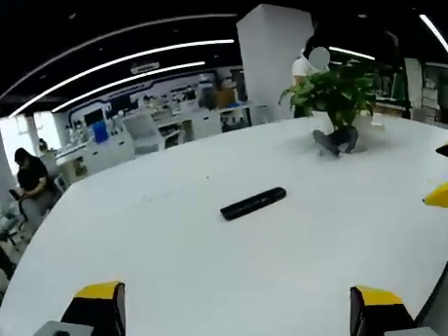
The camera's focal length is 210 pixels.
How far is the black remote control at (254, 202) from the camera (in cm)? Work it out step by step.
Physical size ≈ 14.8 cm
Endpoints: (222, 216), (286, 190)
Size in the image = √((286 − 222)² + (216 − 190)²) = 69 px
Distance from the camera = focal length × physical size ÷ size in the image = 210 × 14.8 ÷ 69 = 45.0 cm
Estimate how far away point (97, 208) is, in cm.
53.0
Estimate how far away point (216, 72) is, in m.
4.560
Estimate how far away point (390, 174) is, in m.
0.445
